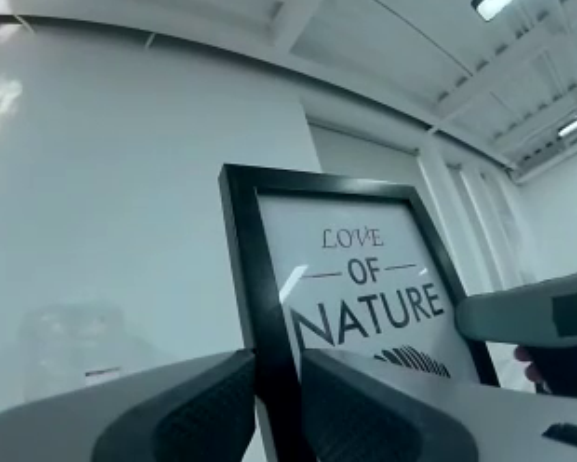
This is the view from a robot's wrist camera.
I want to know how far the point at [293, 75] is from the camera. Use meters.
~2.20 meters
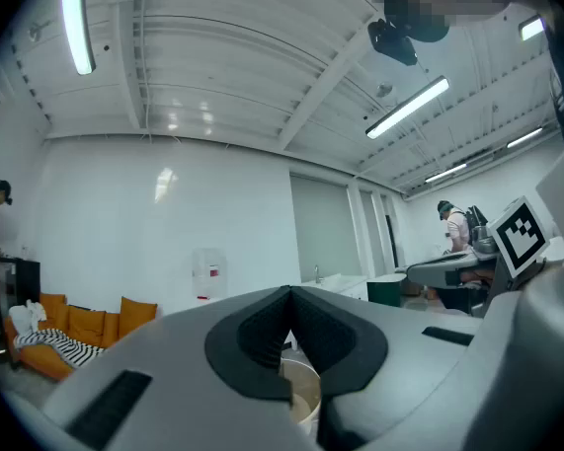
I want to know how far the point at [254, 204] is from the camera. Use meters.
~1.88 meters
